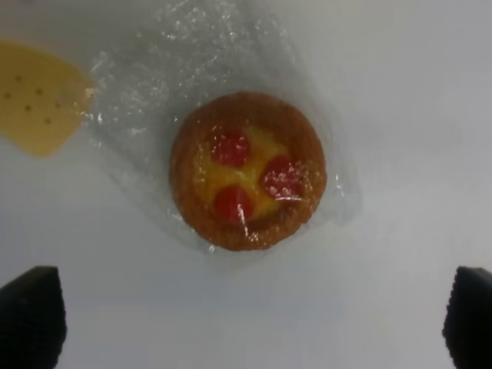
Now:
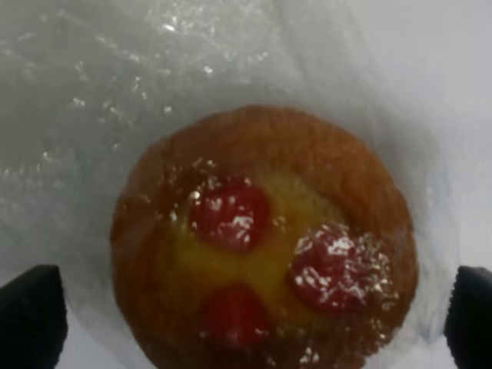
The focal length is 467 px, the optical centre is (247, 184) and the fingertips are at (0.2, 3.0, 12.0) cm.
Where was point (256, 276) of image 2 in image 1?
[244, 182]
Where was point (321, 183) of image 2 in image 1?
[278, 134]
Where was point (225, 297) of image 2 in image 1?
[228, 192]
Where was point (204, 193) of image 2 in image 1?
[219, 137]
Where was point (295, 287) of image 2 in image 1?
[263, 187]
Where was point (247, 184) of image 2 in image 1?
[241, 133]
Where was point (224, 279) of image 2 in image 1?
[227, 183]
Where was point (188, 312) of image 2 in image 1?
[209, 201]
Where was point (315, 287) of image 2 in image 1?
[273, 187]
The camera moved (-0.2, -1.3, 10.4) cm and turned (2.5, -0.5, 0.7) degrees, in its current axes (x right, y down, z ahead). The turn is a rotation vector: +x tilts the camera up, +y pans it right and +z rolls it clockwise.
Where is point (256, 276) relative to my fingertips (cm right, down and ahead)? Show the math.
In image 1: (244, 182)
Lens distortion: small
Without the rotation = (244, 182) rotated by (-2.5, 0.5, -0.7) degrees = (248, 202)
Disparity in y = 202 − 276 = -74 px
Pixels from centre = 202 − 184 = 18 px
Depth = (focal length × move down − pixels from centre × move ahead) / disparity = (467 × (-1.3) − 18 × 10.4) / (-74) = (-607.1 − 187.2) / (-74) = -794.3 / (-74) = 10.7 cm
Right of the camera = (x − centre x) × depth / focal length = (256 − 247) × 10.7 / 467 = 0.2 cm
Down from the camera = (y − centre y) × depth / focal length = (276 − 184) × 10.7 / 467 = 2.1 cm
Offset = (right, down, depth) − fingertips = (0.2, 2.1, 10.7) − (0.2, 3.0, 12.0) = (0.0, -0.9, -1.3) cm
Is that point where the fingertips would close? maybe
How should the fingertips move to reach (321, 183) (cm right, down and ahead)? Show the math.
In image 1: (278, 134)
Lens distortion: small
Without the rotation = (278, 134) rotated by (-2.5, 0.5, -0.7) degrees = (281, 154)
Disparity in x = 281 − 321 = -40 px
Pixels from centre = 281 − 247 = 34 px
Depth = (focal length × move right − pixels from centre × move ahead) / disparity = (467 × (-0.2) − 34 × 10.4) / (-40) = (-93.4 − 353.6) / (-40) = -447 / (-40) = 11.2 cm
Right of the camera = (x − centre x) × depth / focal length = (321 − 247) × 11.2 / 467 = 1.8 cm
Down from the camera = (y − centre y) × depth / focal length = (183 − 184) × 11.2 / 467 = 0.0 cm
Offset = (right, down, depth) − fingertips = (1.8, 0.0, 11.2) − (0.2, 3.0, 12.0) = (1.6, -3.0, -0.8) cm
Is that point where the fingertips would close? no
